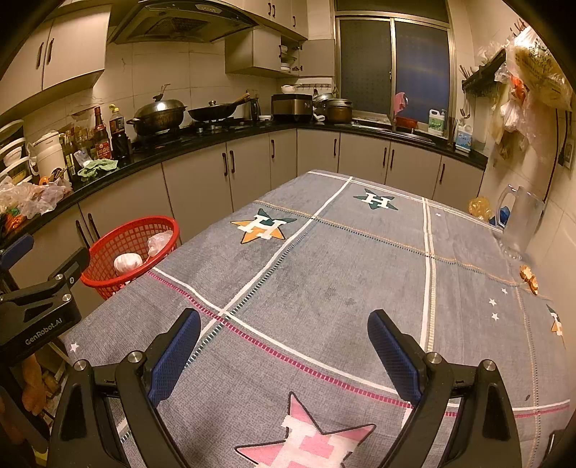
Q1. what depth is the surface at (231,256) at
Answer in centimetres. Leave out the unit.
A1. 29.6

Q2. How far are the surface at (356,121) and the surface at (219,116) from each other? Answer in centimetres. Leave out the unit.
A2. 123.4

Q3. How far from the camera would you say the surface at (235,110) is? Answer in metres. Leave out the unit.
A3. 1.578

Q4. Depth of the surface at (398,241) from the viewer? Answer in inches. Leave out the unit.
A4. 13.0

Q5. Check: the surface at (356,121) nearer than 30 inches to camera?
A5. no

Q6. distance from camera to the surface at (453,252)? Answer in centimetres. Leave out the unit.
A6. 30.5

